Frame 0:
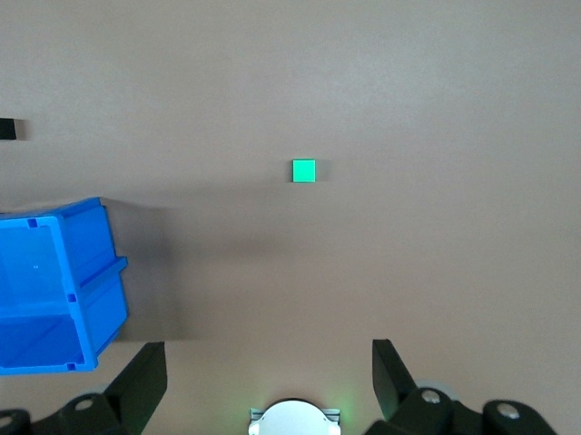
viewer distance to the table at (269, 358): 68.6 centimeters
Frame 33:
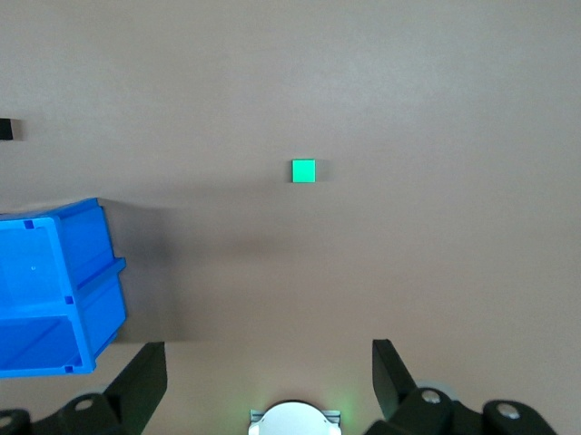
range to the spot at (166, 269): 64.2 centimeters
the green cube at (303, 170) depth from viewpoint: 55.3 centimeters
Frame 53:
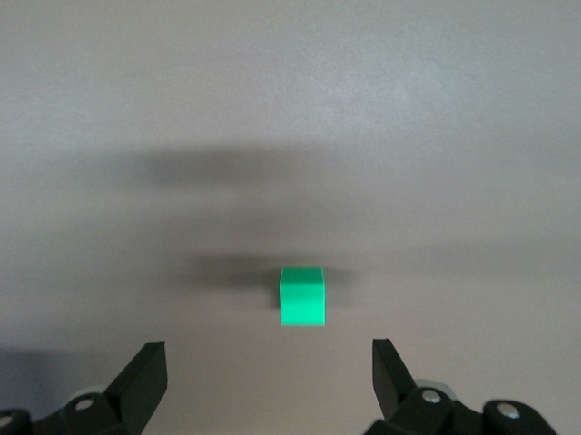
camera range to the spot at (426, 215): 27.9 centimeters
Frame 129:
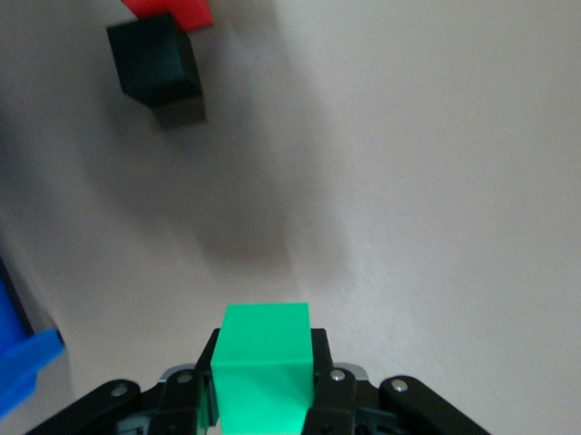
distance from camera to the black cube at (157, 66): 17.5 centimeters
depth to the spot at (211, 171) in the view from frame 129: 21.6 centimeters
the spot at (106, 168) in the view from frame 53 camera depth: 27.7 centimeters
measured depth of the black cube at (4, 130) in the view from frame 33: 57.6 centimeters
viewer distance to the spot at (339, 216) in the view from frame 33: 60.1 centimeters
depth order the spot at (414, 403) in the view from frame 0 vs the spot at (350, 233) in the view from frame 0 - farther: the spot at (350, 233) in the view from frame 0
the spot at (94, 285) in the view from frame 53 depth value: 30.4 centimeters
